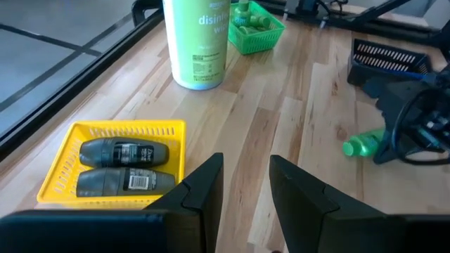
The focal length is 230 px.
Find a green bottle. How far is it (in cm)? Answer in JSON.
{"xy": [361, 145], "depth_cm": 34.4}
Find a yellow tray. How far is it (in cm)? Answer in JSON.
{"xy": [163, 131], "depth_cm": 32.4}
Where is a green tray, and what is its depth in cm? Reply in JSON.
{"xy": [260, 41], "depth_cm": 51.5}
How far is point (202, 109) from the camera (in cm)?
41.4
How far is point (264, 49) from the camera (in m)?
0.544
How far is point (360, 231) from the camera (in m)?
0.045
